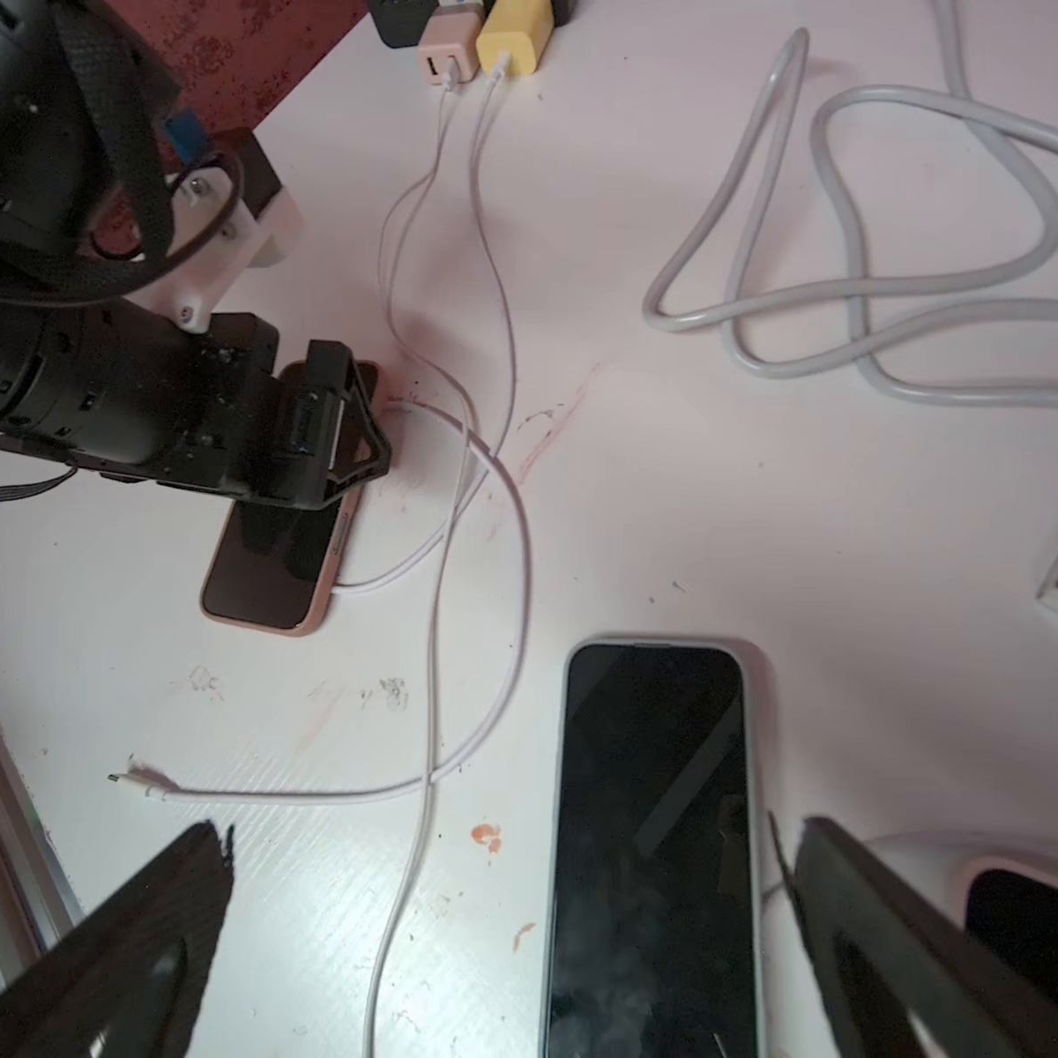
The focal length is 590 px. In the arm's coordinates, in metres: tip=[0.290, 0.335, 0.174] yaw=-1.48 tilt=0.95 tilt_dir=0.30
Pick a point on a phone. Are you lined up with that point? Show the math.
Phone: pixel (655, 986)
Where the gripper would land, going straight down: (611, 842)
Error right in the image ≈ 0.012 m
Error up in the image ≈ -0.040 m
Image right, in the arm's axes = (cos(yaw), sin(yaw)) = (cos(-1.48), sin(-1.48)) = (0.091, -0.996)
Image up, in the arm's axes = (-sin(yaw), cos(yaw)) = (0.996, 0.091)
Move = error right × image right + error up × image up = 0.012 × (0.091, -0.996) + (-0.040) × (0.996, 0.091) = (-0.039, -0.016) m
Target = tip + move = (0.290, 0.335) + (-0.039, -0.016) = (0.251, 0.319) m
Distance to move = √((-0.039)² + (-0.016)²) = 0.042 m
Lined up (within 0.02 m)? 0.042 ≥ 0.02, so no
